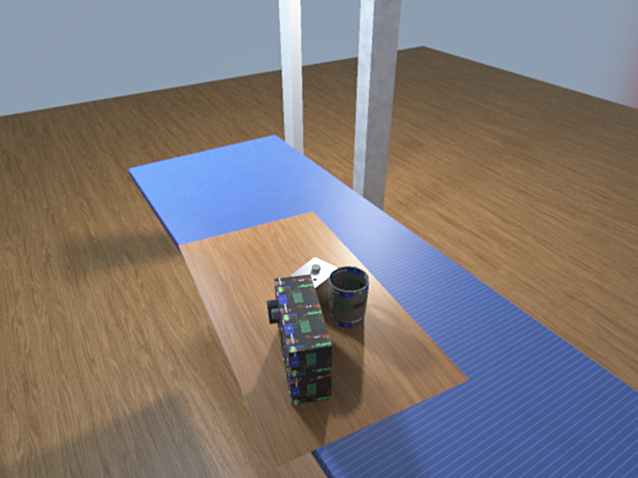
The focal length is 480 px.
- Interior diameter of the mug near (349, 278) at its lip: 8.2 centimetres
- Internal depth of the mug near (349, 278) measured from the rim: 10.1 centimetres
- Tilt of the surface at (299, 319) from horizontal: 0°
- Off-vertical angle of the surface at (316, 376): 0°
